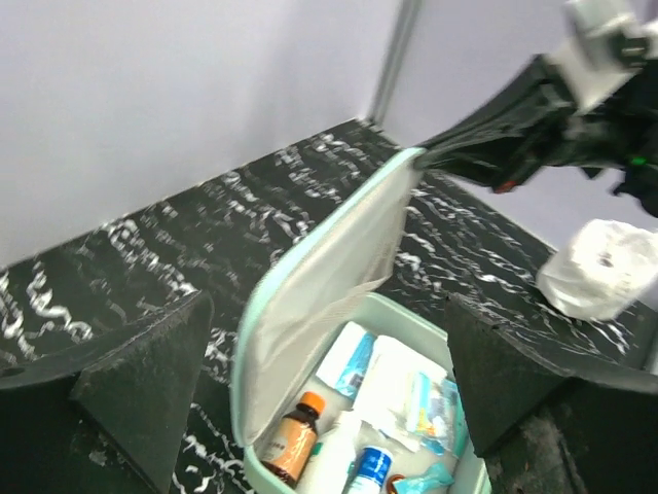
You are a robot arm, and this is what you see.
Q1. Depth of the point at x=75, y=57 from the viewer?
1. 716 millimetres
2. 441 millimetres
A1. 2.

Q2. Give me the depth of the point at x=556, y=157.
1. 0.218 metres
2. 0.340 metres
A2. 2.

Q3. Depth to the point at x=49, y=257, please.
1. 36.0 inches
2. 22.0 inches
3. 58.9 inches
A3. 2.

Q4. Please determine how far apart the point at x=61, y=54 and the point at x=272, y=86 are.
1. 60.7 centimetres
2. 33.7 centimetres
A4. 2.

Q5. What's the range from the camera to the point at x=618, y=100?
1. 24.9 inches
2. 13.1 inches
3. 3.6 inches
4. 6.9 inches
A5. 2.

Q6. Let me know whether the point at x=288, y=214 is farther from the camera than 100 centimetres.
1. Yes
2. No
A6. 2.

